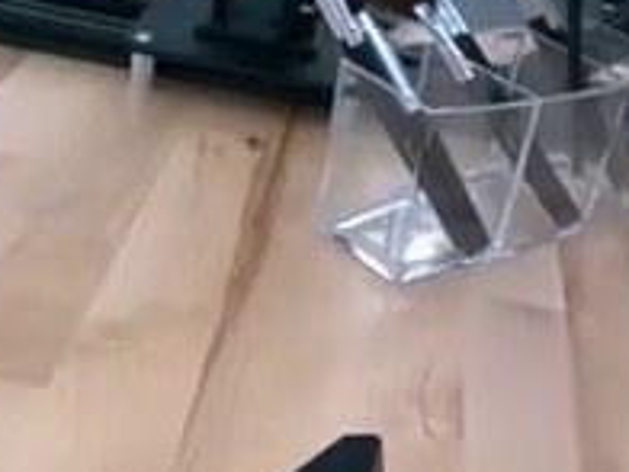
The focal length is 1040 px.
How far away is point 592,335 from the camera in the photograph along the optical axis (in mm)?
422

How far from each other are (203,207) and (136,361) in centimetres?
11.6

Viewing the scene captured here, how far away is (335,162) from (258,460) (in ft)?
0.517

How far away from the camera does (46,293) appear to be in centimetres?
39.3

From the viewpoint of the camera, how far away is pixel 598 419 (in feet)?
1.225

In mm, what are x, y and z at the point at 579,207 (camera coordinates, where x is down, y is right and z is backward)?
(-14, 126, -483)

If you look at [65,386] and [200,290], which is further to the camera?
[200,290]

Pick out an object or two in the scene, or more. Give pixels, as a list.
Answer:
- clear organiser (492, 171)

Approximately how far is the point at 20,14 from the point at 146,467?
337 mm

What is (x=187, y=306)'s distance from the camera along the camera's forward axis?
1.310ft

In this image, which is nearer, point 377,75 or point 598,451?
point 598,451

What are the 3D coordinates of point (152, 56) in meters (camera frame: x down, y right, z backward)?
(-0.091, -0.080, -0.557)

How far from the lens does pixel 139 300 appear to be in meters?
0.399

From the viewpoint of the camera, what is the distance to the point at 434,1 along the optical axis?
439 mm

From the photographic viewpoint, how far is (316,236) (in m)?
0.459

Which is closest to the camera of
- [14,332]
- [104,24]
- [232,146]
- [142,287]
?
[14,332]

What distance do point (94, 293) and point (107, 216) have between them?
0.058 metres

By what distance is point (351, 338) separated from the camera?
0.395 meters
